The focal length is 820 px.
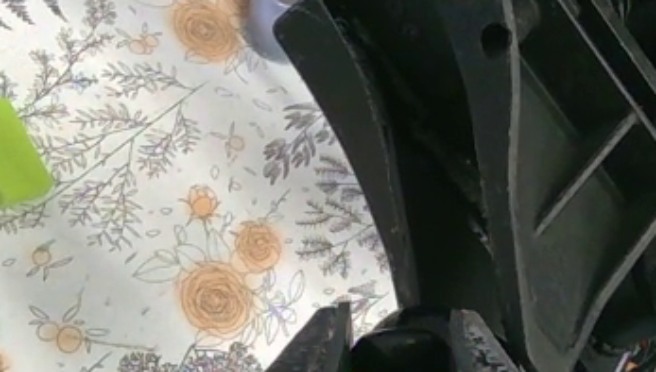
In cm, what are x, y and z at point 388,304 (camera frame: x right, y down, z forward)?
(3.7, 7.2, 48.5)

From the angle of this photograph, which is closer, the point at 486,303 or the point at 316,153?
the point at 486,303

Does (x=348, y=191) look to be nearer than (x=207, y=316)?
No

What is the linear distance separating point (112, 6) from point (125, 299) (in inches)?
6.89

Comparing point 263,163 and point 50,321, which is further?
point 263,163

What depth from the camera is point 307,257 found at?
0.471 m

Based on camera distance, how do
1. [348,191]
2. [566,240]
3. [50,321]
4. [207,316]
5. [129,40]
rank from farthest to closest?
[348,191] > [129,40] > [207,316] > [50,321] > [566,240]

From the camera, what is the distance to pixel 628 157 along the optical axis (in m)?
0.205

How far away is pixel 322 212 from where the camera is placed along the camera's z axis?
491 millimetres

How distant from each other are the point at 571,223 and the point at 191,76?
0.337 m

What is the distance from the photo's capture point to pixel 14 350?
37.3 cm

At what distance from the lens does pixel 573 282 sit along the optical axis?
180mm

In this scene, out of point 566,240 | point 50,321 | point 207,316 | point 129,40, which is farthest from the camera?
point 129,40

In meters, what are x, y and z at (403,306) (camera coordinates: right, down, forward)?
(0.018, 0.029, 0.190)

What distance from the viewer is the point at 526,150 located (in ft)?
0.620

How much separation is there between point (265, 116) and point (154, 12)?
0.289 ft

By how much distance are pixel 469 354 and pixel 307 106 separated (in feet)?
1.362

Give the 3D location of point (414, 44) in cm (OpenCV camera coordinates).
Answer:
(2.4, -3.8, 22.1)

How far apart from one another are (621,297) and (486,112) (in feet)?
1.205

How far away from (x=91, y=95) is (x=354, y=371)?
34.5 centimetres

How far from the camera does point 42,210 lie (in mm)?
409

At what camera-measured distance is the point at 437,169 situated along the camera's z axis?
215 mm

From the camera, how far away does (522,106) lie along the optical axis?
197 mm
